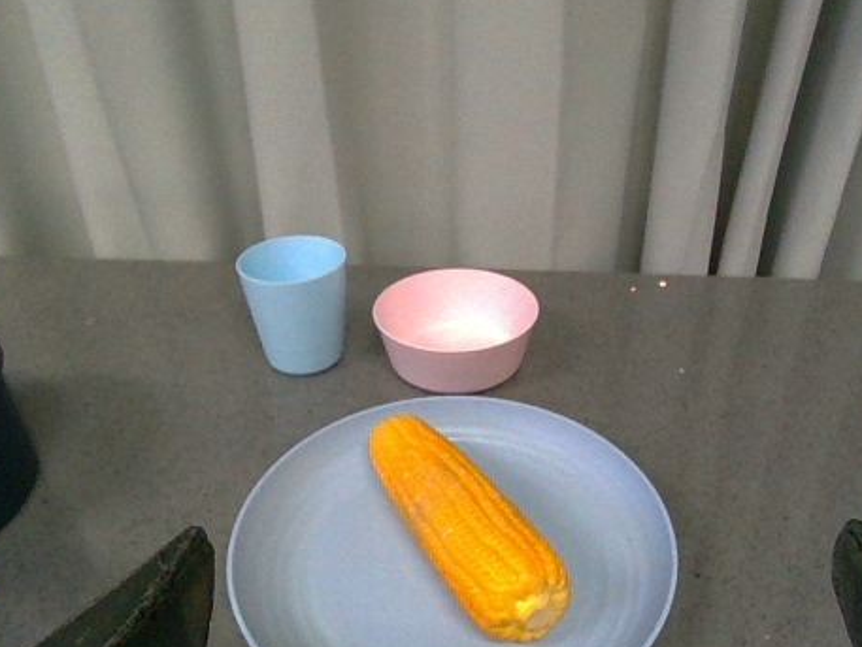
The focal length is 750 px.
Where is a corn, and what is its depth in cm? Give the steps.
Location: (498, 564)
Endpoints: (428, 557), (502, 495)
Apparent size = sqrt((502 - 428)**2 + (557 - 495)**2) = 97 px
True size ~ 4.7 cm
Depth = focal length * true size / apparent size = 750 * 4.7 / 97 = 36.3 cm
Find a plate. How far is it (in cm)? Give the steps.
Location: (342, 608)
Endpoints: (227, 567), (676, 567)
Apparent size = 676 - 227 = 449 px
True size ~ 21.9 cm
Depth = focal length * true size / apparent size = 750 * 21.9 / 449 = 36.6 cm
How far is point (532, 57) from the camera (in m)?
0.595
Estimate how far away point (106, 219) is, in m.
0.718
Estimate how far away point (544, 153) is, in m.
0.640
